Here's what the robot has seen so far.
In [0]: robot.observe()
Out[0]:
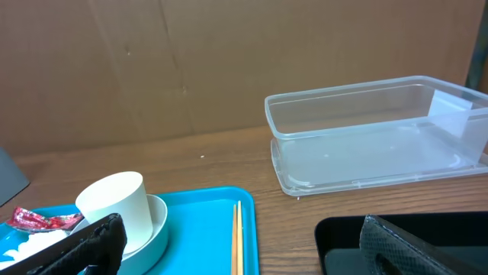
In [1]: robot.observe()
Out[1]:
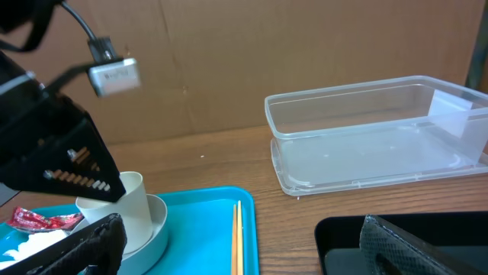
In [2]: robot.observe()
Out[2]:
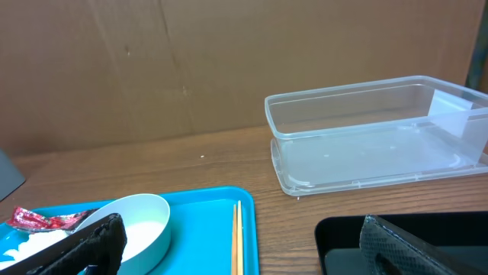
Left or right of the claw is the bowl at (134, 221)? left
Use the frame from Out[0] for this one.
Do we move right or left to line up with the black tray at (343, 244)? right
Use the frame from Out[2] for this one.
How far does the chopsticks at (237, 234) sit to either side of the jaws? left 0.3 in
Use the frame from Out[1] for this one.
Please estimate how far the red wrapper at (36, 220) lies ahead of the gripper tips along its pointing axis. 8.3 in
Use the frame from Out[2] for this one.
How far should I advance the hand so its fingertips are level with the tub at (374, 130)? 9.1 in
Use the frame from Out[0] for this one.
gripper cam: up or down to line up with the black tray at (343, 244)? down
